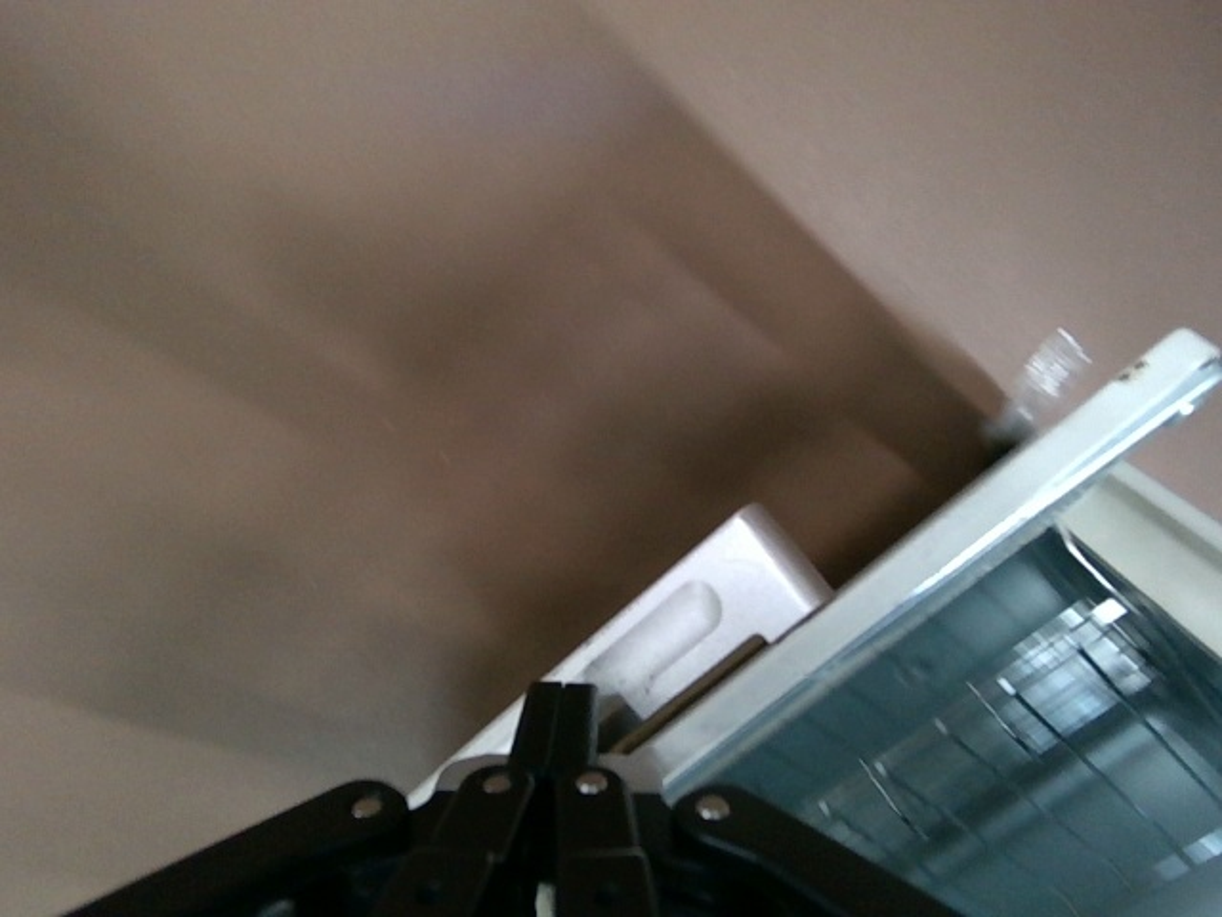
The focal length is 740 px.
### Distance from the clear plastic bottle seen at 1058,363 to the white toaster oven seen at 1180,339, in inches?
6.4

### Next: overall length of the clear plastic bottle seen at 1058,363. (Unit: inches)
2.0

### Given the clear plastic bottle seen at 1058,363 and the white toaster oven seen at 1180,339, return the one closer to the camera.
white toaster oven

